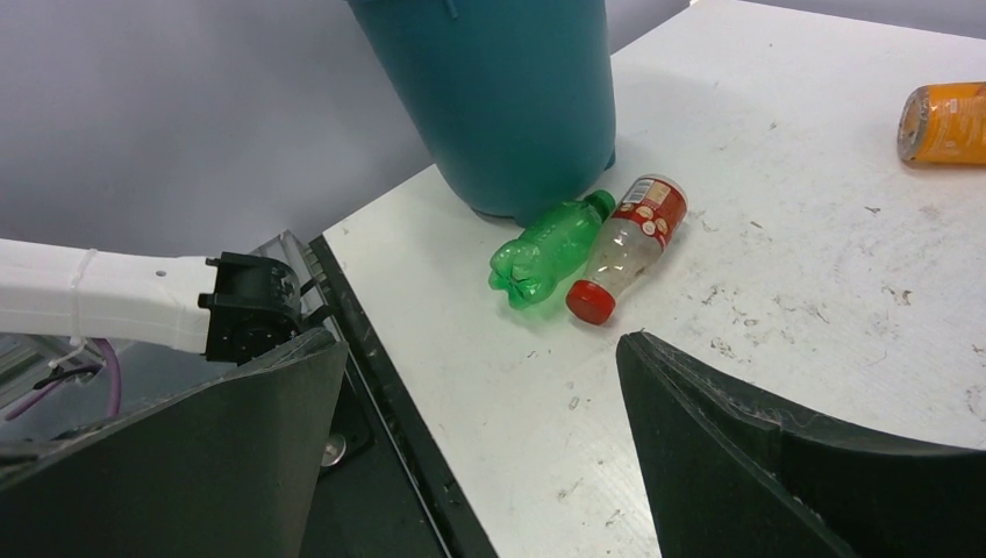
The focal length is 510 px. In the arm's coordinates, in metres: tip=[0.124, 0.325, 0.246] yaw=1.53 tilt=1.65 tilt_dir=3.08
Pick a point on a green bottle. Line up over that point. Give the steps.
Green bottle: at (538, 258)
Going straight down, the gripper lands: below the picture
Error right in the picture ≈ -0.014 m
Error up in the picture ≈ 0.227 m
Picture right, in the arm's axes = (cos(yaw), sin(yaw)) = (cos(1.53), sin(1.53)) = (0.041, 0.999)
Picture up, in the arm's axes = (-sin(yaw), cos(yaw)) = (-0.999, 0.041)
Move = error right × picture right + error up × picture up = -0.014 × (0.041, 0.999) + 0.227 × (-0.999, 0.041) = (-0.227, -0.005) m
Goal = tip + move = (0.124, 0.325) + (-0.227, -0.005) = (-0.103, 0.320) m
Length of the move = √((-0.227)² + (-0.005)²) = 0.227 m
Already lined up (within 0.02 m)? 0.227 ≥ 0.02, so no
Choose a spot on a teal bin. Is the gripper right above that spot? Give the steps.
Teal bin: at (494, 63)
Going straight down, the gripper lands: below the picture
Error right in the picture ≈ -0.008 m
Error up in the picture ≈ 0.312 m
Picture right, in the arm's axes = (cos(yaw), sin(yaw)) = (cos(1.53), sin(1.53)) = (0.041, 0.999)
Picture up, in the arm's axes = (-sin(yaw), cos(yaw)) = (-0.999, 0.041)
Move = error right × picture right + error up × picture up = -0.008 × (0.041, 0.999) + 0.312 × (-0.999, 0.041) = (-0.312, 0.005) m
Goal = tip + move = (0.124, 0.325) + (-0.312, 0.005) = (-0.188, 0.330) m
Length of the move = √((-0.312)² + 0.005²) = 0.312 m
Lined up (within 0.02 m)? 0.312 ≥ 0.02, so no
